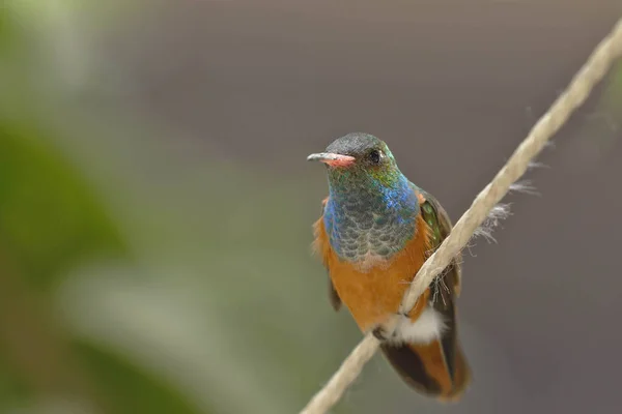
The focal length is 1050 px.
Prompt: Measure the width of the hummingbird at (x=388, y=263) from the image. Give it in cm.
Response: 3.9 centimeters.

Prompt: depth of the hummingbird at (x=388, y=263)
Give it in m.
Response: 0.306 meters.

